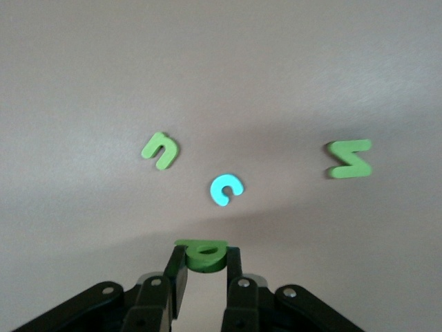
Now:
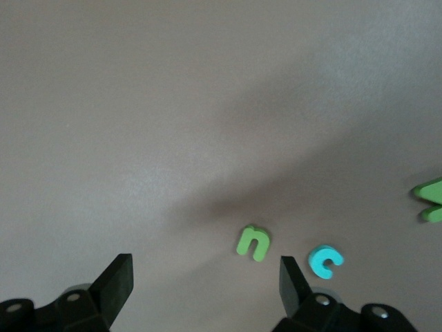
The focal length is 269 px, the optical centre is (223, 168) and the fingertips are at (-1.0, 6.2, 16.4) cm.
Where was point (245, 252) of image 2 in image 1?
[149, 156]
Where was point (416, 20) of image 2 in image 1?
out of view
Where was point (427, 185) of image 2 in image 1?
[340, 140]
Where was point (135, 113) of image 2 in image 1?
out of view
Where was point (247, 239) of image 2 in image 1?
[155, 143]
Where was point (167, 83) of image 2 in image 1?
out of view
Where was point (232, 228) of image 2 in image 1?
[144, 130]
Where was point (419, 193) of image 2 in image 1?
[331, 146]
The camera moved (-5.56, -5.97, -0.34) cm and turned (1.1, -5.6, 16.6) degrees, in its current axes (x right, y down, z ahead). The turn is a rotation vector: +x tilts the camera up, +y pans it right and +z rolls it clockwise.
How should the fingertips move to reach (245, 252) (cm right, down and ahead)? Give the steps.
In image 1: (149, 156)
Lens distortion: small
Corrected for the turn = (149, 156) rotated by (-1.1, 5.6, -16.6) degrees = (177, 179)
Disparity in y = 179 − 252 = -73 px
Pixels from centre = 179 − 168 = 11 px
Depth = (focal length × move down − pixels from centre × move ahead) / disparity = (269 × (-5.97) − 11 × (-0.34)) / (-73) = (-1605.93 − (-3.74)) / (-73) = -1602.19 / (-73) = 21.9 cm
Right of the camera = (x − centre x) × depth / focal length = (245 − 223) × 21.9 / 269 = 1.8 cm
Down from the camera = (y − centre y) × depth / focal length = (252 − 168) × 21.9 / 269 = 6.8 cm
Offset = (right, down, depth) − fingertips = (1.8, 6.8, 21.9) − (-1.0, 6.2, 16.4) = (2.8, 0.6, 5.5) cm
Would the fingertips close on that exact spot? no
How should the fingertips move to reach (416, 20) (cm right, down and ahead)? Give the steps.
In image 1: out of view, so can't triangulate
Depth ≈ 20.3 cm
Right of the camera ≈ 14.8 cm
Down from the camera ≈ -11.3 cm
Offset = (right, down, depth) − fingertips = (14.8, -11.3, 20.3) − (-1.0, 6.2, 16.4) = (15.8, -17.5, 3.9) cm
Would the fingertips close on that exact spot? no
